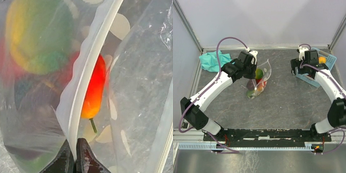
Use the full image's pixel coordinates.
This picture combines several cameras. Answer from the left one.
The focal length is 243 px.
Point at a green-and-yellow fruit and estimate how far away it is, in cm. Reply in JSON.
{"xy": [39, 32], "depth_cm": 32.4}
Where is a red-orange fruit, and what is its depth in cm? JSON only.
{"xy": [94, 87], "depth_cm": 26.7}
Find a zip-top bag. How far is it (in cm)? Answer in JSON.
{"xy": [33, 105], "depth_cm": 32.8}
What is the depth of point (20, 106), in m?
0.334
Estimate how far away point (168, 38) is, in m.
0.364
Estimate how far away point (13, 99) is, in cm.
33.5
